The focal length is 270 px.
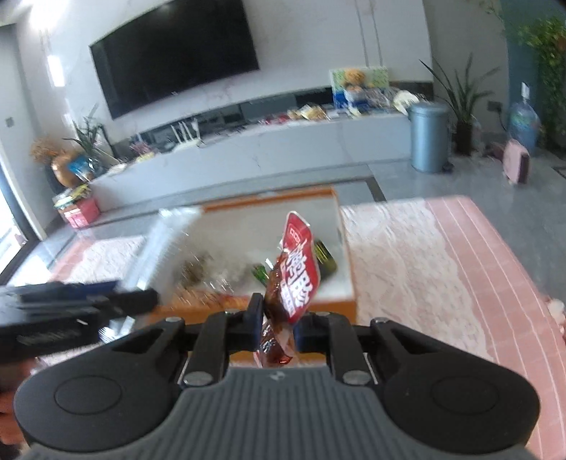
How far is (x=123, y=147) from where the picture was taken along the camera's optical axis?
188.7cm

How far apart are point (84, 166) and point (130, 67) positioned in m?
0.920

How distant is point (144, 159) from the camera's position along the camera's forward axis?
1.752 m

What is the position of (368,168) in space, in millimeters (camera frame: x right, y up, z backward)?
(521, 371, -1557)

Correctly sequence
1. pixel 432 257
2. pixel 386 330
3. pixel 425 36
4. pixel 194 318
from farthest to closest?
pixel 425 36
pixel 432 257
pixel 194 318
pixel 386 330

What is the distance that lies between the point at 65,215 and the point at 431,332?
2.554 m

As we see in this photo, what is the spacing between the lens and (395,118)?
4.653 feet

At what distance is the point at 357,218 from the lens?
20.22 inches

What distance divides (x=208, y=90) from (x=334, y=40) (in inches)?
35.09

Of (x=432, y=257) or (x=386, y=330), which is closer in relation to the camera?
(x=386, y=330)

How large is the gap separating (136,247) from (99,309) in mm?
537

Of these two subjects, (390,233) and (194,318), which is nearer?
(194,318)

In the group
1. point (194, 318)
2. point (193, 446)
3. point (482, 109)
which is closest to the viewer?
point (193, 446)

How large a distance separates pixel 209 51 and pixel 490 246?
1.717m

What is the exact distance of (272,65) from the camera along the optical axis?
1.502 meters

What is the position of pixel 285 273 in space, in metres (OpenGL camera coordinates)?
(0.001, -0.020, -0.122)

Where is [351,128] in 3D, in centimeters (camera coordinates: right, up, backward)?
(40.7, 60.7, -149.8)

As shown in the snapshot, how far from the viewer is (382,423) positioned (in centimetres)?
4.0

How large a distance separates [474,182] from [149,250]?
160.8cm

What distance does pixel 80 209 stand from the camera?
172.1 centimetres

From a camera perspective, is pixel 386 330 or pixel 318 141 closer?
pixel 386 330

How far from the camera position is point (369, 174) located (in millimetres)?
1493

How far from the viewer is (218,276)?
43.1cm
